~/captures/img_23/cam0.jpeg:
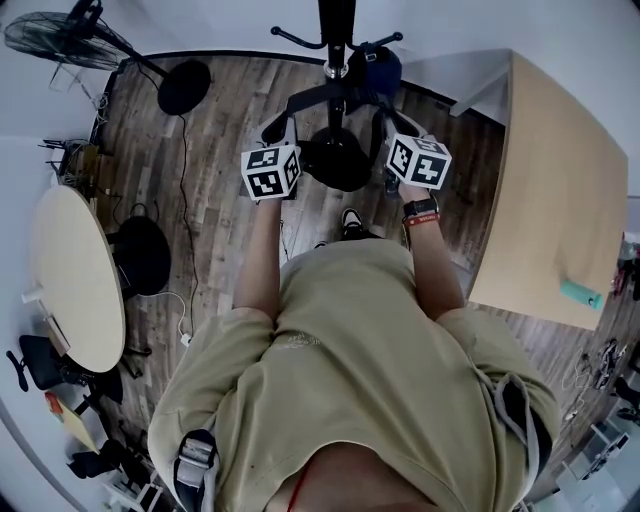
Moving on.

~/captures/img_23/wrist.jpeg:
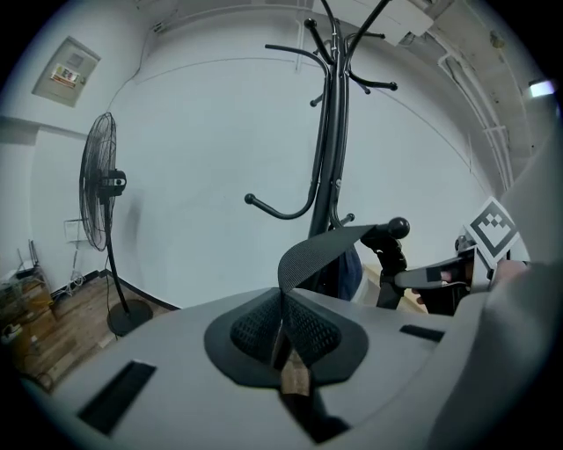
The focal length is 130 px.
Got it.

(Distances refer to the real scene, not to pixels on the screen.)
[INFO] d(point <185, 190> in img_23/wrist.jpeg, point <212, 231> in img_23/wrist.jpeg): 32.6 cm
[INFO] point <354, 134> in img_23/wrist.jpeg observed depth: 74.8 cm
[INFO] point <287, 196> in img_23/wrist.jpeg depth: 77.3 cm
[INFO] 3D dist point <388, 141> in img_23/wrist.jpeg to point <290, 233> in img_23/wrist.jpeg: 103.8 cm
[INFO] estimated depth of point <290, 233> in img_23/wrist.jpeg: 80.7 cm
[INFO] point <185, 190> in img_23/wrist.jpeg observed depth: 73.0 cm
